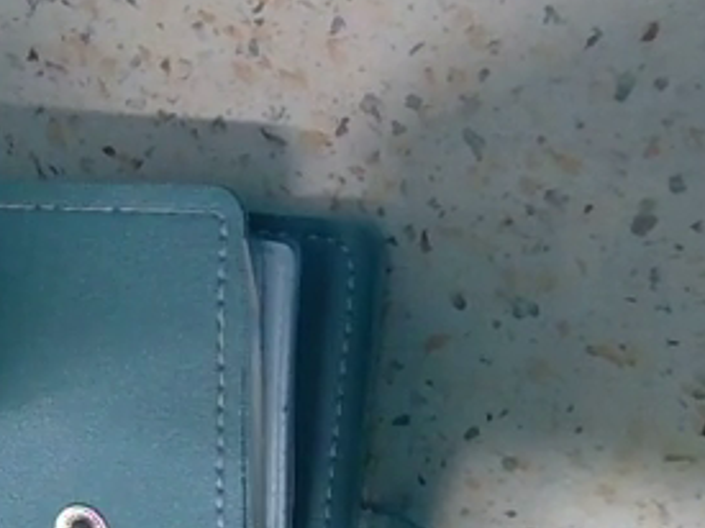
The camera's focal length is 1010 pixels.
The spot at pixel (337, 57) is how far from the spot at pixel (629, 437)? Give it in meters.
0.064 meters
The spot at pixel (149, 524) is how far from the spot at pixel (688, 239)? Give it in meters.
0.081 meters
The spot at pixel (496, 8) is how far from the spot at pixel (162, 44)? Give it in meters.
0.049 meters
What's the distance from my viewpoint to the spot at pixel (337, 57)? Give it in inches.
5.5 inches
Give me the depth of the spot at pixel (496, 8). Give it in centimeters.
13.3 centimeters
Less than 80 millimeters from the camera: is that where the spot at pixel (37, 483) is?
no
